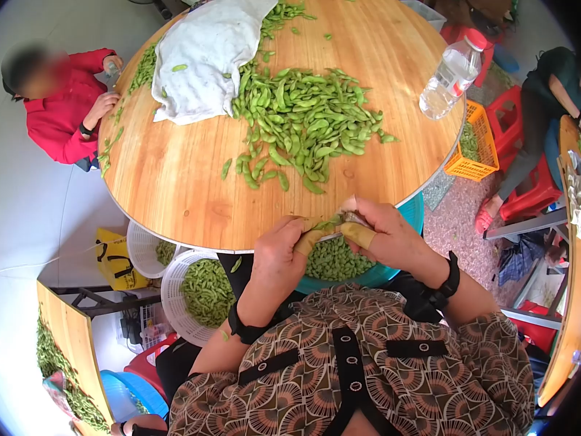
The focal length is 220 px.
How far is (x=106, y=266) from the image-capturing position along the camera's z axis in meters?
0.847

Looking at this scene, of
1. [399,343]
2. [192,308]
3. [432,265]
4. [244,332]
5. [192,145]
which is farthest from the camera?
[192,308]

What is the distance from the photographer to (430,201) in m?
1.049

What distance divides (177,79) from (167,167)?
0.229 meters

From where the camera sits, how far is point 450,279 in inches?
8.57

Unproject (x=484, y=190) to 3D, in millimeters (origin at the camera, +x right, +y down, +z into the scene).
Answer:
(1236, -160, 1005)

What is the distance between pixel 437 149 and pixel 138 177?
0.640m

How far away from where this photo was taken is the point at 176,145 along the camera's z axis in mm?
425

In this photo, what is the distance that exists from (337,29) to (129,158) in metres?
0.651

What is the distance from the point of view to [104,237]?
3.102 ft

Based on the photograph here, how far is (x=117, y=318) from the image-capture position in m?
0.956

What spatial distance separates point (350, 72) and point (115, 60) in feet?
2.484

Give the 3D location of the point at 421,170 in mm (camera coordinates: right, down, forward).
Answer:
(234, -83, 342)

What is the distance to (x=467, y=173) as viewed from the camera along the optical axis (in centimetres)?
100.2

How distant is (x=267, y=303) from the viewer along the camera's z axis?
10.38 inches

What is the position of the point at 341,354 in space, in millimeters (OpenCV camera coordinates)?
(56, 143, 201)

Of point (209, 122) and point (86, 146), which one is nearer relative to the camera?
point (209, 122)

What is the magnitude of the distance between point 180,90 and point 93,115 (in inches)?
16.46

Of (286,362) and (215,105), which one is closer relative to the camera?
(286,362)

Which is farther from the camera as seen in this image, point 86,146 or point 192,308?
point 192,308

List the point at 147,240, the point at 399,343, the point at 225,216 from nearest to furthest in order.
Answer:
the point at 399,343 < the point at 225,216 < the point at 147,240

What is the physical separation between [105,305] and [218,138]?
0.793 m

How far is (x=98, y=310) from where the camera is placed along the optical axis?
1.713 ft
